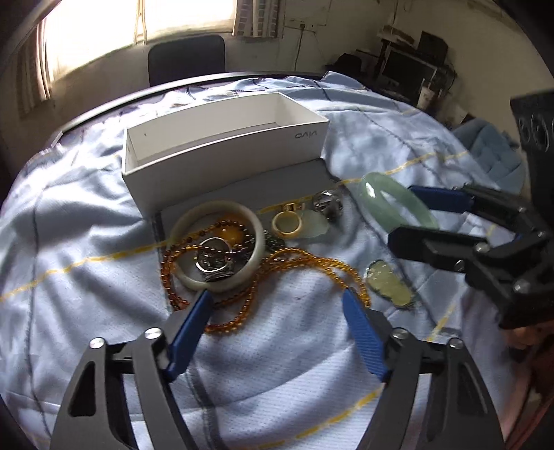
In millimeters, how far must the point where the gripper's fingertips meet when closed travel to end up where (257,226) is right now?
44

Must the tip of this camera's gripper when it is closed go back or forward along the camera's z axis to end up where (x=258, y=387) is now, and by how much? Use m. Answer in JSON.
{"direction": "back", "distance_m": 0.035}

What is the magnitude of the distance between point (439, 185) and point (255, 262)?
0.852ft

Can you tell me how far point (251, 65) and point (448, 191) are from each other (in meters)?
1.38

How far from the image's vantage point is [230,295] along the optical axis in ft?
0.41

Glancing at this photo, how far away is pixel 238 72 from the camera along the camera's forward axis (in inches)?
18.02

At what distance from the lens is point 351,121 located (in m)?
0.28

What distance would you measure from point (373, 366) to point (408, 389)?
0.02m

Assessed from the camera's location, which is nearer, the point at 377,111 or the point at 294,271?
the point at 294,271

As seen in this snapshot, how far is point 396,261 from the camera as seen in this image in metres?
0.15

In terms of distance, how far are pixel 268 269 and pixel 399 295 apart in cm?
9.8

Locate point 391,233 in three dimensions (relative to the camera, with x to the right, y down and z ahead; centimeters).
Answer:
(5.6, -0.1, 9.5)

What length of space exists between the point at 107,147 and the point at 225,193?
0.22 m

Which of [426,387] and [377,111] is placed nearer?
[426,387]

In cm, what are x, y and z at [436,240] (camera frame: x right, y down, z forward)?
(7.4, 0.2, 7.9)

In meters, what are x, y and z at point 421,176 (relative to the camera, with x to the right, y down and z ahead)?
(0.186, -0.077, 0.224)

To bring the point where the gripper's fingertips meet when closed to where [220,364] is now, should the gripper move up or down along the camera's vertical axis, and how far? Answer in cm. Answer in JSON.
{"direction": "down", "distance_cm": 3.7}

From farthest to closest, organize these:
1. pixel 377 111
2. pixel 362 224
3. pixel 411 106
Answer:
pixel 411 106 > pixel 377 111 > pixel 362 224

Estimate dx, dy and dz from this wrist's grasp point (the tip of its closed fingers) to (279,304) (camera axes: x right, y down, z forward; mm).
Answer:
(1, 7, -4)

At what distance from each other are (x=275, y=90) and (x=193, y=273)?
1.265 feet

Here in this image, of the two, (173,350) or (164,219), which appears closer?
(173,350)

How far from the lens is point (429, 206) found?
13.7 centimetres

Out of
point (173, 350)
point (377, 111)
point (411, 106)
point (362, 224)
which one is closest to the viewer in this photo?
point (173, 350)

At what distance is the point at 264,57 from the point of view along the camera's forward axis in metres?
0.98

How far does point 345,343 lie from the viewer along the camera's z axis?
11.4cm

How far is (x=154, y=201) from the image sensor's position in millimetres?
144

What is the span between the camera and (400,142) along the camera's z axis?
260 mm
